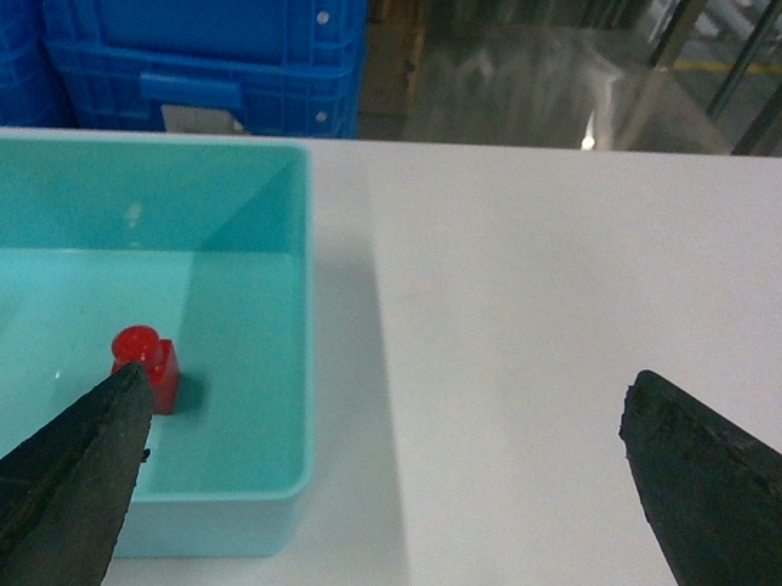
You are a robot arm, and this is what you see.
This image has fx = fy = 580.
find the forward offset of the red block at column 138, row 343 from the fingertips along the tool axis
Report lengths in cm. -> Approx. 16.8 centimetres.
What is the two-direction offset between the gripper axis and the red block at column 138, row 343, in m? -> Left: 0.116 metres, then down: 0.127 metres.
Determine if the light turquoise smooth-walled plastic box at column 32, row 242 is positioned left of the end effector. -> Yep.
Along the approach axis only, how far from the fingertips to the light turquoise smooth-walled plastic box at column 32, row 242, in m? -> Approx. 0.298 metres.
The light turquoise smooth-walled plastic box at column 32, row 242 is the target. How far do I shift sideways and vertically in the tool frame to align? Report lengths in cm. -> Left: 23.7 centimetres, then down: 13.7 centimetres.
